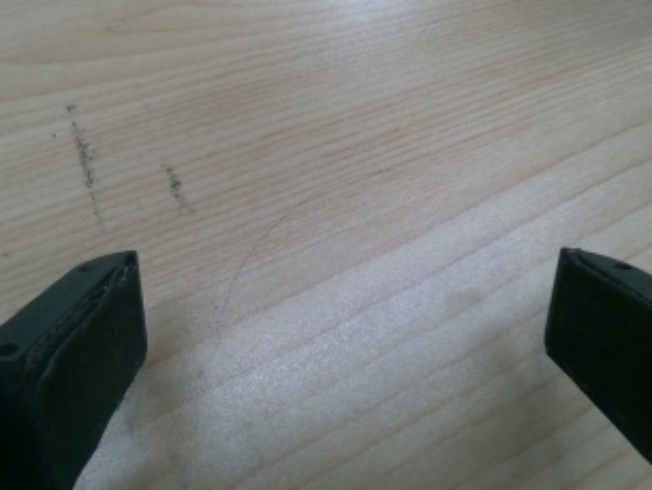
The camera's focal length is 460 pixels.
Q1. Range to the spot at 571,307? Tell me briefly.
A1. Close to 8.7 centimeters.

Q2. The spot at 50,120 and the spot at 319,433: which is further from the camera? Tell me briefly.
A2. That's the spot at 50,120.

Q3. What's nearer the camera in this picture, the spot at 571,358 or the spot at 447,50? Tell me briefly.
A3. The spot at 571,358 is in front.

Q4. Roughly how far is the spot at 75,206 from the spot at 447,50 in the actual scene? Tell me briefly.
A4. Somewhere around 11.8 centimeters.

